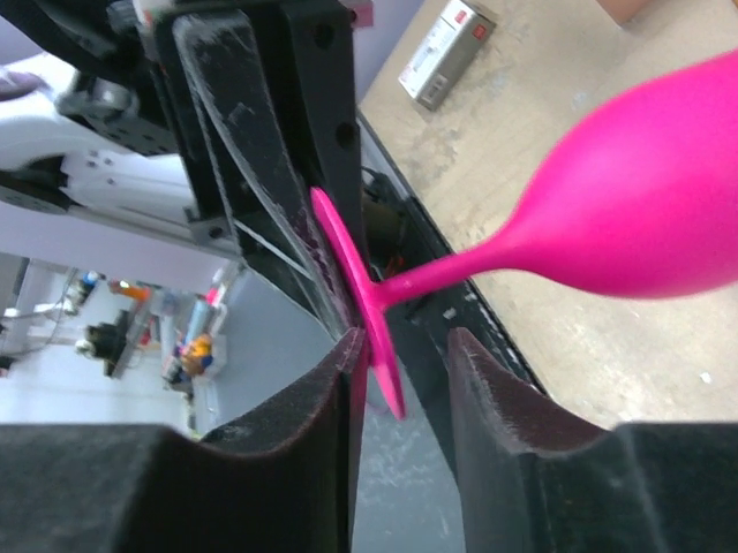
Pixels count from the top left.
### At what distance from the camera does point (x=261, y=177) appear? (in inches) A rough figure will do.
Somewhere near 7 in.

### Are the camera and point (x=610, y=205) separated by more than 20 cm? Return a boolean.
False

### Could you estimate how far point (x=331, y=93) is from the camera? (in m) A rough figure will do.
About 0.17 m from the camera.

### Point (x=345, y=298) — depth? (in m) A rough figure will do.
I'd estimate 0.18 m.

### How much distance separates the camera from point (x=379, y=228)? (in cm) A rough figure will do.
The camera is 54 cm from point (x=379, y=228).

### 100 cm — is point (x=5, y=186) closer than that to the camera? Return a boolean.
True

